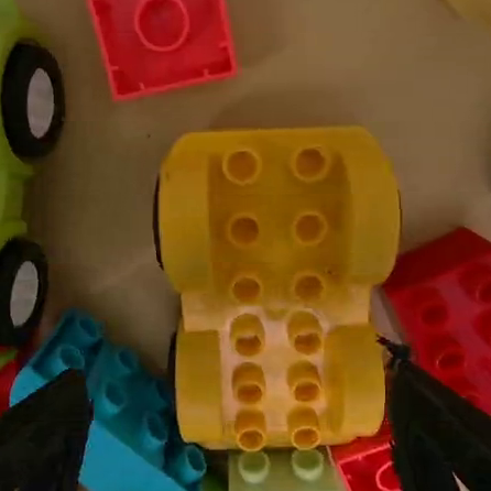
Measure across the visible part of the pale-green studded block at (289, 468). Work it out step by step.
True size: about 3.4 cm
Endpoints: (227, 468), (338, 468)
Size in the image = 338 - 227 = 111 px
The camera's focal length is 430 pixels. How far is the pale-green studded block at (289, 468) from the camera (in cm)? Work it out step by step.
Distance = focal length * true size / size in the image = 430 * 3.4 / 111 = 13.2 cm
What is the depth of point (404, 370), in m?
0.087
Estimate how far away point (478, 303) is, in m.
0.118
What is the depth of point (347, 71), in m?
0.120
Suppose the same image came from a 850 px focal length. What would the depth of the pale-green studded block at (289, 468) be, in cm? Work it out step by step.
Distance = focal length * true size / size in the image = 850 * 3.4 / 111 = 26.0 cm
